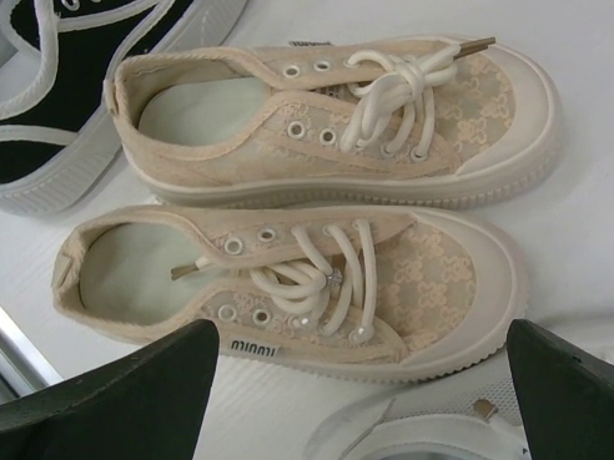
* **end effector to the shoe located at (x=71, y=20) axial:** 7.0 in
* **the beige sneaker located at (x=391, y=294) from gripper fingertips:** 3.8 in
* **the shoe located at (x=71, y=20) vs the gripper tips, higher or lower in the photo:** Higher
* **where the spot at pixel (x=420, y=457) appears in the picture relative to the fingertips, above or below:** Below
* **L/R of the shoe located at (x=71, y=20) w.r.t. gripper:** Left
